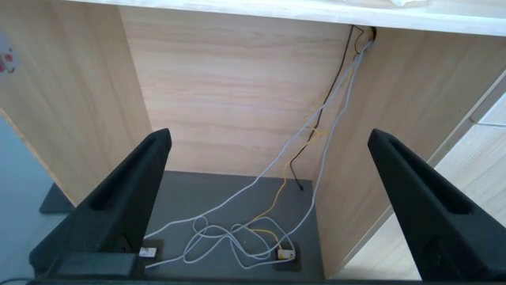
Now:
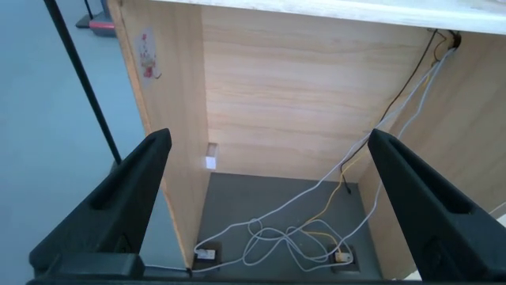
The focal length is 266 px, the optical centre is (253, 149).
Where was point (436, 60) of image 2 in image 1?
[356, 53]
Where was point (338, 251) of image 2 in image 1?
[279, 248]
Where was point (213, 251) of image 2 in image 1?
[154, 249]
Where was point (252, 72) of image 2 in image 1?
[182, 68]
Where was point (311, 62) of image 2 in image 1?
[237, 58]
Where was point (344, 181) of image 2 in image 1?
[295, 178]
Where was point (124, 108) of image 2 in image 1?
hidden
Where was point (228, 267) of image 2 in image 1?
[167, 264]
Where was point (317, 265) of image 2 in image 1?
[258, 262]
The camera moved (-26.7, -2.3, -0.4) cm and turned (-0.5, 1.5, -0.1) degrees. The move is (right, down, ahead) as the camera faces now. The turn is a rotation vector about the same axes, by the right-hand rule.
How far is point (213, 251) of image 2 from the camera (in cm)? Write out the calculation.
Same point in image 1: (154, 249)
Lens distortion: small
Corrected for the turn = (154, 249) rotated by (0.5, -1.5, 0.1) degrees = (146, 247)
Disparity in x = 146 - 213 = -67 px
Pixels from centre = 146 - 253 = -107 px
Depth = (focal length × move right - pixels from centre × move ahead) / disparity = (266 × (-26.7) - (-107) × (-0.4)) / (-67) = (-7102.2 - 42.8) / (-67) = -7145 / (-67) = 106.6 cm
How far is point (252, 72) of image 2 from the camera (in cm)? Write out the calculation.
Same point in image 1: (182, 68)
Lens distortion: small
Corrected for the turn = (182, 68) rotated by (0.5, -1.5, 0.1) degrees = (174, 65)
Disparity in x = 174 - 252 = -78 px
Pixels from centre = 174 - 253 = -79 px
Depth = (focal length × move right - pixels from centre × move ahead) / disparity = (266 × (-26.7) - (-79) × (-0.4)) / (-78) = (-7102.2 - 31.6) / (-78) = -7133.8 / (-78) = 91.5 cm
